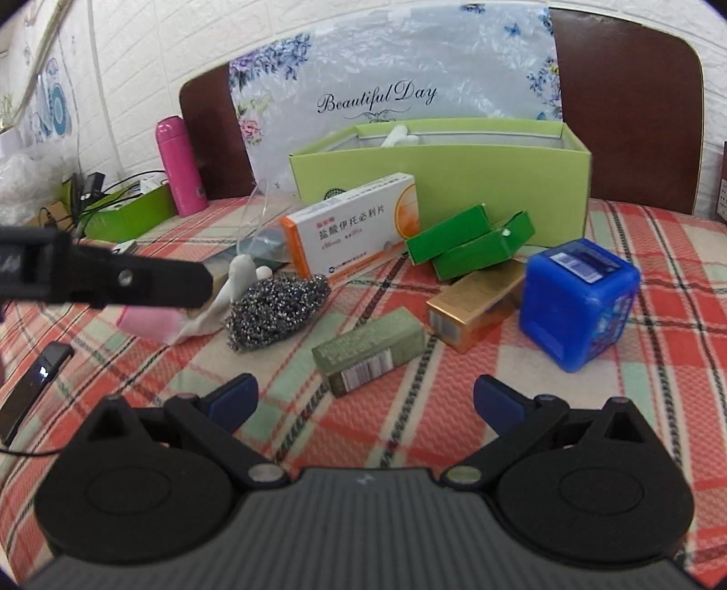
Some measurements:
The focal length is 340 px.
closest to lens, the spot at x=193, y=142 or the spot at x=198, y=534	spot at x=198, y=534
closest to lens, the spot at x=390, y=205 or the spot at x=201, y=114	spot at x=390, y=205
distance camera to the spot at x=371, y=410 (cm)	17
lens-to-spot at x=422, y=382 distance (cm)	18
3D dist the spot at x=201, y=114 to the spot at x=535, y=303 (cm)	63
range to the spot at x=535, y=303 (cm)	18
